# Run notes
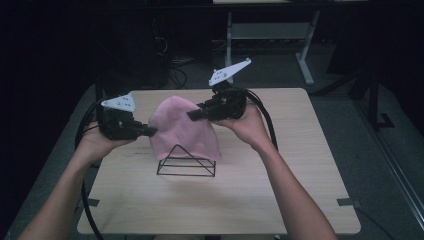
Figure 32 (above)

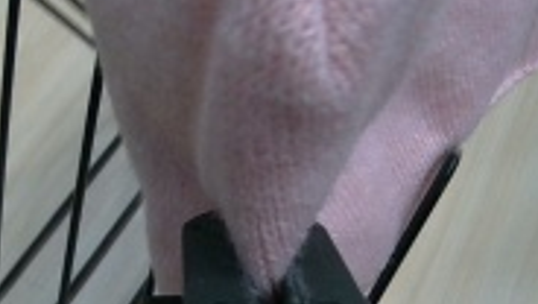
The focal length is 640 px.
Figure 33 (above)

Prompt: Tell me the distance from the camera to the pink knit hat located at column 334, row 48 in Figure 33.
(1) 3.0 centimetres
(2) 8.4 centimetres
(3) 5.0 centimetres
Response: (2) 8.4 centimetres

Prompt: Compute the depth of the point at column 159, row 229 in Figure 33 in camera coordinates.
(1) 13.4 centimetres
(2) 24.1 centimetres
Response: (1) 13.4 centimetres

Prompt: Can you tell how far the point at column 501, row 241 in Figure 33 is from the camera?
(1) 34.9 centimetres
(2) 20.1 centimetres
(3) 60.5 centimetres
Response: (1) 34.9 centimetres

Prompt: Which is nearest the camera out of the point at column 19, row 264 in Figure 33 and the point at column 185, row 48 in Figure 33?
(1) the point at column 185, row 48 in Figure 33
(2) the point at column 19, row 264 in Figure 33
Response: (1) the point at column 185, row 48 in Figure 33

